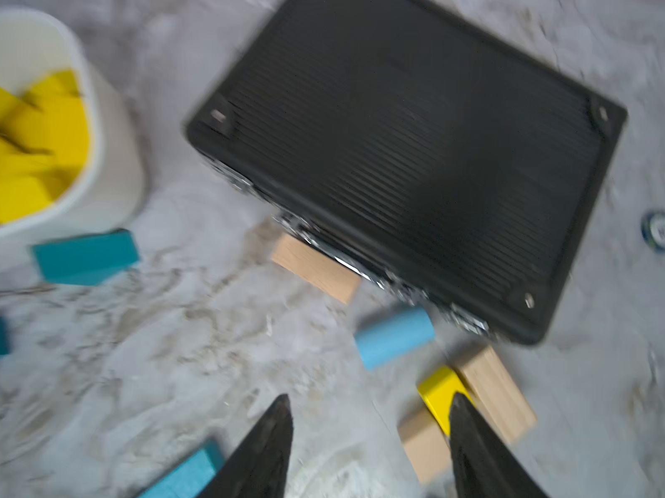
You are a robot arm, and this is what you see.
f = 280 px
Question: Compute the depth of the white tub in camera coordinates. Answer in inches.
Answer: 8.7

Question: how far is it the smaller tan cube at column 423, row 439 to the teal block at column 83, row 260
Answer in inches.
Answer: 11.2

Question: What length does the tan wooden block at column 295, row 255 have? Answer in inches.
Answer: 3.0

